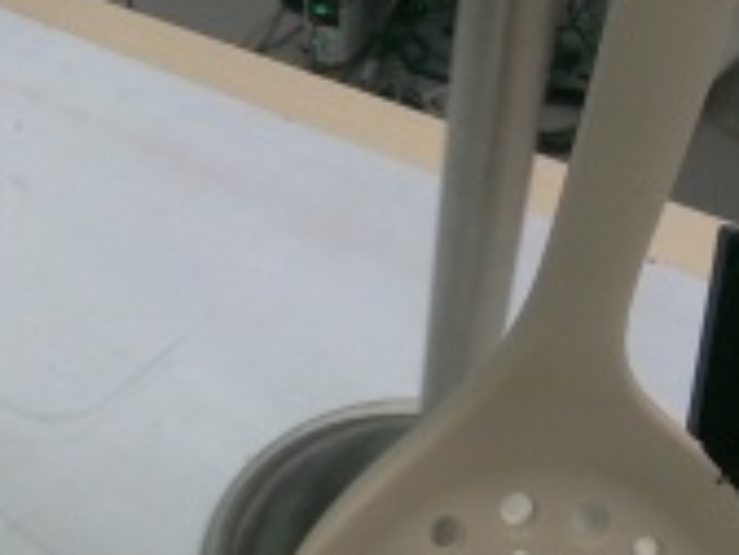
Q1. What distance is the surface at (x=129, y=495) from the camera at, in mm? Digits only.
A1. 326

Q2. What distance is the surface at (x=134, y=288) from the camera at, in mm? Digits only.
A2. 408

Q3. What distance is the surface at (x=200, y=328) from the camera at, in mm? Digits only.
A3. 391

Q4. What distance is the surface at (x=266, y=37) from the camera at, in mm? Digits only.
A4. 1977

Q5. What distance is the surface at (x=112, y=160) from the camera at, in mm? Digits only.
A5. 480

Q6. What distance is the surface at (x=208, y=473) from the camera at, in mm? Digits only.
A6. 336

